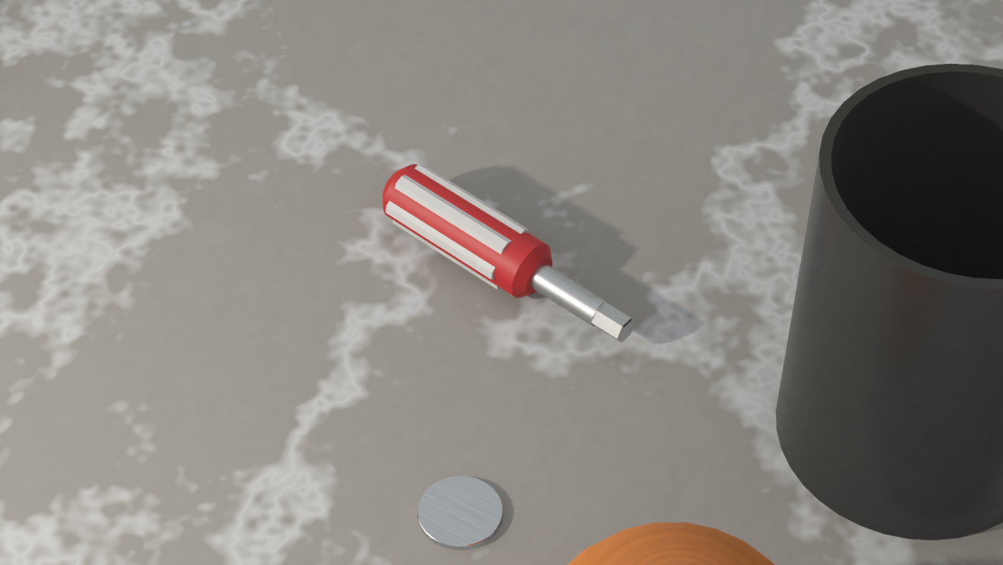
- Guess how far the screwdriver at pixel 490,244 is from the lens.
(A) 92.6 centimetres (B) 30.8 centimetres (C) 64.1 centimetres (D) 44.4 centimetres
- C
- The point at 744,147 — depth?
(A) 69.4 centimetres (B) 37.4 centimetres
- A
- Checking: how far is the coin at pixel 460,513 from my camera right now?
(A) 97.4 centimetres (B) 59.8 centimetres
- B
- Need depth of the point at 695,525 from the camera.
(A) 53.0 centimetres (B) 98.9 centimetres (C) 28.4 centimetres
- A
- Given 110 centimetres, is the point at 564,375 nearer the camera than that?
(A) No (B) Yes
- B
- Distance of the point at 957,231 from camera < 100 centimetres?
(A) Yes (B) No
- A
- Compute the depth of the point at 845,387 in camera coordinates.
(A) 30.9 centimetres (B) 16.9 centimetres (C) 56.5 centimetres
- C
